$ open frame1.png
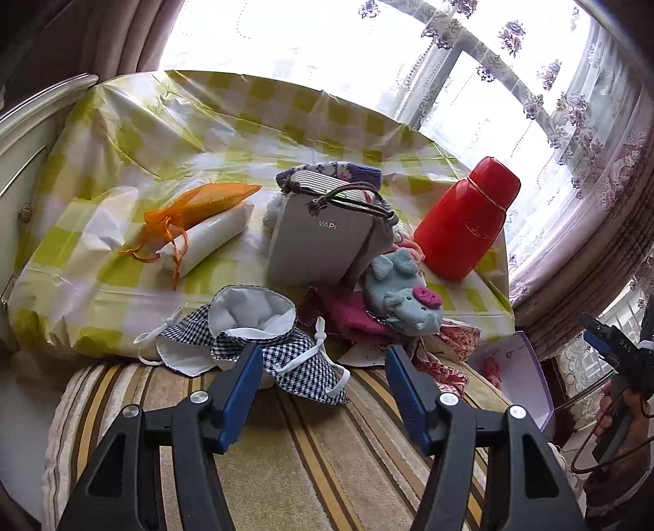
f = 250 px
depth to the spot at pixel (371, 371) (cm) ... 24.0
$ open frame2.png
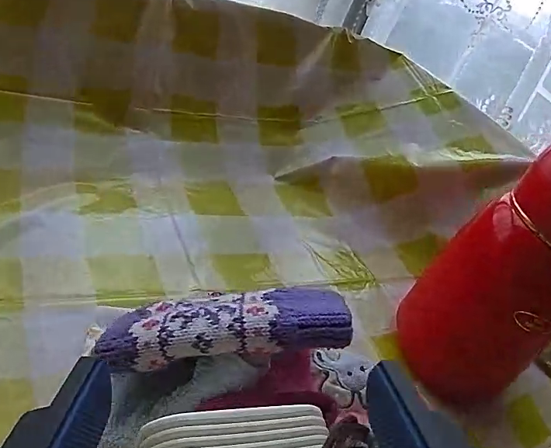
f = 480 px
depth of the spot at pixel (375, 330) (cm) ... 43.4
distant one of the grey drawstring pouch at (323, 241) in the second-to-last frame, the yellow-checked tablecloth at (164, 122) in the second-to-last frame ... yellow-checked tablecloth
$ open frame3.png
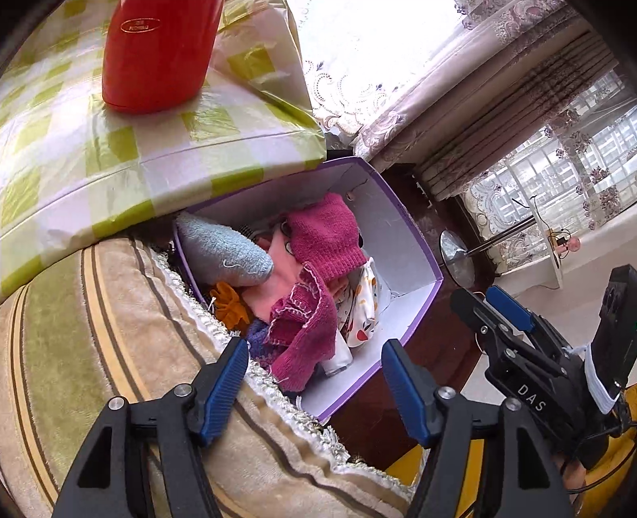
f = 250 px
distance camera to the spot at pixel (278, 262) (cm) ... 27.1
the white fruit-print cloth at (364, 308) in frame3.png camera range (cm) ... 28.3
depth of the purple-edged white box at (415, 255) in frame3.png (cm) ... 39.3
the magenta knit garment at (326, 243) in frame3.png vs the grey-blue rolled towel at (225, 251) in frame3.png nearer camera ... grey-blue rolled towel
